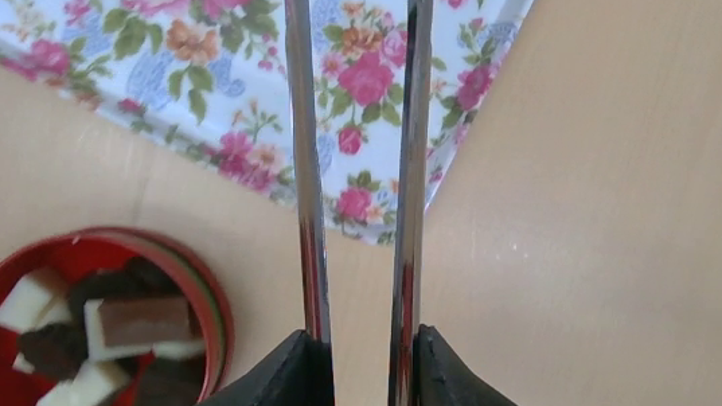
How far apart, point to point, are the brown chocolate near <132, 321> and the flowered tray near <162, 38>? ~13.5 cm
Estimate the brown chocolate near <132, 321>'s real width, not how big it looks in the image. ~2.0 cm
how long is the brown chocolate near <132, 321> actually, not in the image ~4.0 cm
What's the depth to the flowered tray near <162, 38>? ~25.1 cm
